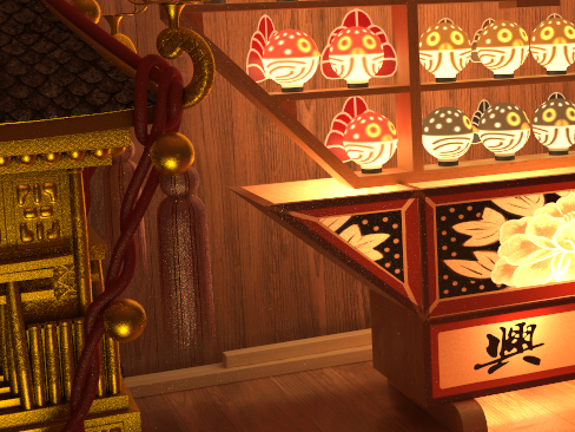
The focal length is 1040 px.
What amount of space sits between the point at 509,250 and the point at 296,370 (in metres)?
0.85

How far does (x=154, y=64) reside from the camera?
129cm

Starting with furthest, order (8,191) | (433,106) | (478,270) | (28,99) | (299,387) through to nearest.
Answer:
(433,106) → (299,387) → (478,270) → (8,191) → (28,99)

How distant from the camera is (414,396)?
8.75ft

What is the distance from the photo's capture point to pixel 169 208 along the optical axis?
1.29 meters

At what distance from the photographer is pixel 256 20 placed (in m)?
3.09

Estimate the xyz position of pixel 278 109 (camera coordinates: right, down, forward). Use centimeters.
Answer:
(-2, -26, 250)

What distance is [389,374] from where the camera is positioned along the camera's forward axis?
2.82 metres

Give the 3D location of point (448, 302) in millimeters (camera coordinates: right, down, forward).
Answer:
(398, 214, 2578)

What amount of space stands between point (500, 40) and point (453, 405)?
94 centimetres

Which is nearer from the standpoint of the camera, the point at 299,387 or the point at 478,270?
the point at 478,270

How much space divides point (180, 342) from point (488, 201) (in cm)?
142

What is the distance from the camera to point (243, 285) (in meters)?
3.21

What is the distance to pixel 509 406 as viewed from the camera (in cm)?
277

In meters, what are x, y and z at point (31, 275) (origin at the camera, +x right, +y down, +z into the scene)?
(-0.32, 0.07, 1.35)

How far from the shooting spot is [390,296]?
255 centimetres

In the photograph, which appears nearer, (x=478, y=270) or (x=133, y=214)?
(x=133, y=214)

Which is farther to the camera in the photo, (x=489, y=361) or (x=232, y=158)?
(x=232, y=158)

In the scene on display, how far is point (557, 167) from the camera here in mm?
2760

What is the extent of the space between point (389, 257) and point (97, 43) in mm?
1325

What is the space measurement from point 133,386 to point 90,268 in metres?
1.68

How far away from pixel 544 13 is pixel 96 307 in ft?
8.10

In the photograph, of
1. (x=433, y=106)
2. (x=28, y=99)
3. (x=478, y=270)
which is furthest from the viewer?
(x=433, y=106)
